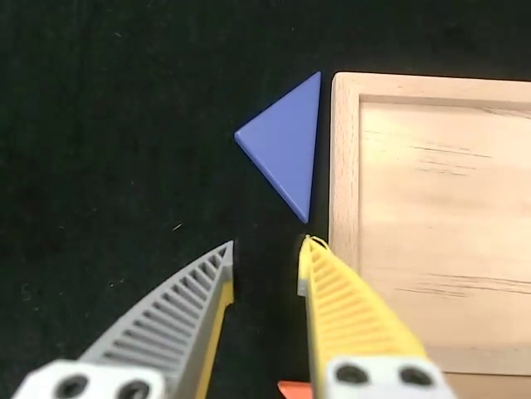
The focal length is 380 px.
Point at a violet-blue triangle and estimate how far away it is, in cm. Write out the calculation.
Pixel: (286, 145)
Edges: (236, 141), (314, 147)
Span in pixels = √((314 - 236)² + (147 - 141)²) = 78 px
True span ≈ 3.3 cm
Depth = focal length · true span / span in pixels = 380 · 3.3 / 78 = 16.1 cm
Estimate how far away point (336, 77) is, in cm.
16.7
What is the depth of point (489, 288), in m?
0.155
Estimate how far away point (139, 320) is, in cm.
9.1
